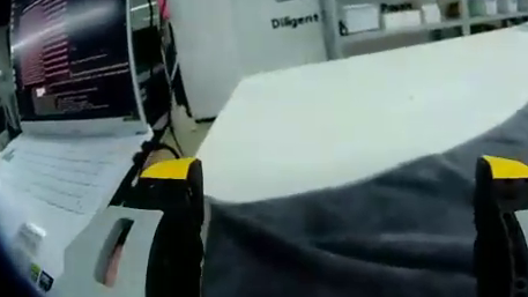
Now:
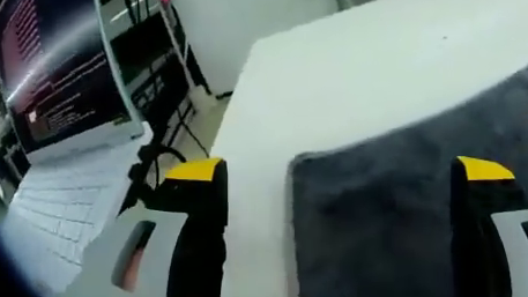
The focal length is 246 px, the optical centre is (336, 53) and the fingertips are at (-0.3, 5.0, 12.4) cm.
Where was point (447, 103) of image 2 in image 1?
[406, 154]
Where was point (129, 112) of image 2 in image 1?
[140, 114]
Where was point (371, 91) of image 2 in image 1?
[340, 137]
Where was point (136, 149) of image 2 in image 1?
[140, 142]
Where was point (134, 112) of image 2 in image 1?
[143, 115]
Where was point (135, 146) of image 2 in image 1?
[139, 140]
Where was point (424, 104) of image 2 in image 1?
[387, 154]
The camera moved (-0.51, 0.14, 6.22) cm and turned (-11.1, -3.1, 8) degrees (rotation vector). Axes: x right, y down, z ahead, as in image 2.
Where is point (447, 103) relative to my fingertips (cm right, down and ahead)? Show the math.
Match in image 1: (406, 154)
Lens distortion: too large to triangulate
Depth by eye ≈ 29.2 cm
Right of the camera ≈ 14.5 cm
Down from the camera ≈ 6.5 cm
Offset = (right, down, depth) − fingertips = (14.5, 6.5, 29.2) − (-0.3, 5.0, 12.4) = (14.8, 1.5, 16.8) cm
Is that point where the fingertips would close? no
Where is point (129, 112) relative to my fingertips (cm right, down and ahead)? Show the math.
Match in image 1: (140, 114)
Lens distortion: too large to triangulate
Depth by eye ≈ 14.7 cm
Right of the camera ≈ -17.2 cm
Down from the camera ≈ 5.0 cm
Offset = (right, down, depth) − fingertips = (-17.2, 5.0, 14.7) − (-0.3, 5.0, 12.4) = (-16.9, 0.0, 2.3) cm
Is that point where the fingertips would close? no
